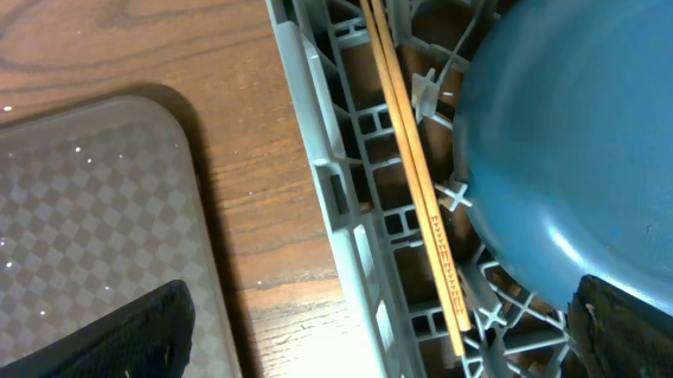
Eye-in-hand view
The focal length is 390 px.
Q1. Determine if the end effector, advanced 20 cm along its pointing direction, would still be short of the light blue bowl @ 607,129. Reply YES or NO.
A1. NO.

Q2. Horizontal and vertical move so the jaws point at the light blue bowl @ 607,129?
A2. Right: 9 cm, then up: 2 cm.

